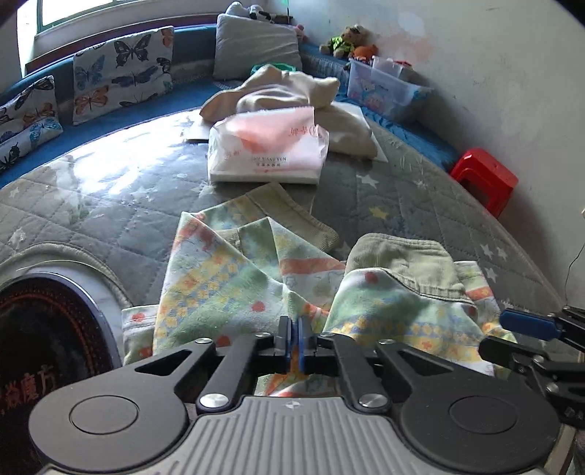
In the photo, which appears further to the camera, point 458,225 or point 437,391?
point 458,225

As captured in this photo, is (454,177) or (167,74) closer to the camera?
(454,177)

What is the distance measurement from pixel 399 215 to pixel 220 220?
19.8 cm

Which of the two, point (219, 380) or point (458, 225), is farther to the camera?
point (458, 225)

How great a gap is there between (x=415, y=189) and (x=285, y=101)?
0.223 m

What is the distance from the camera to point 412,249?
0.741 feet

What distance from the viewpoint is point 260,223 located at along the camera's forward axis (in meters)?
0.234

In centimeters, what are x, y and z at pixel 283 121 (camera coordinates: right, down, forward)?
(-1.1, -13.5, 24.9)

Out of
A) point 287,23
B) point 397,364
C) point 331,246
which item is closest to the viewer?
point 397,364

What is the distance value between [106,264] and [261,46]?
1.779m

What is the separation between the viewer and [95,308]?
0.563 ft

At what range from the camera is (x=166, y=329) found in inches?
5.96

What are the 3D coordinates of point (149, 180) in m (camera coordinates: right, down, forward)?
(-0.165, -0.085, 0.269)

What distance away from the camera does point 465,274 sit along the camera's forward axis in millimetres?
238

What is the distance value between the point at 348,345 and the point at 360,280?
80 millimetres

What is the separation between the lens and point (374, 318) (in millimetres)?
160

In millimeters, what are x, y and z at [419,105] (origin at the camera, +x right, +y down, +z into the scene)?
(690, -827, 1212)

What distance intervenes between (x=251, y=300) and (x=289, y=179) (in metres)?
0.157

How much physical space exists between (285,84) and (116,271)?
374mm

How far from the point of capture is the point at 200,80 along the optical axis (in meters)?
1.365

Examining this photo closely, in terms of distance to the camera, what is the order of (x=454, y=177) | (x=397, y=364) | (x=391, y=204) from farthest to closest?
(x=454, y=177) → (x=391, y=204) → (x=397, y=364)

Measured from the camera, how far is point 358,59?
126.9 cm

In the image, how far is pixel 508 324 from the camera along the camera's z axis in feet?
0.561
